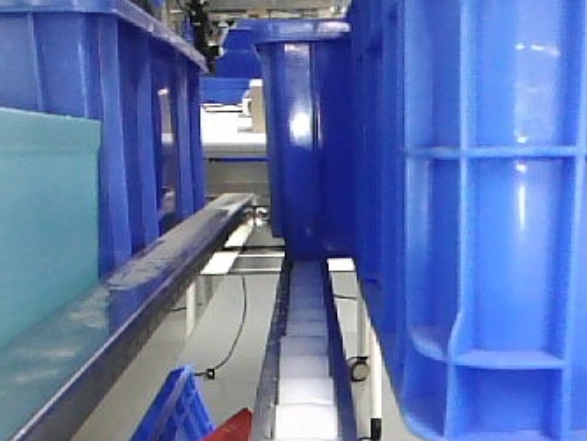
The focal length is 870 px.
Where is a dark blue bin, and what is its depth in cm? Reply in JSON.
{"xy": [306, 60], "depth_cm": 64.2}
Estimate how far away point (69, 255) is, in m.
0.45
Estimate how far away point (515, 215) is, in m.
0.25
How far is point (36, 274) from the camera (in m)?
0.40
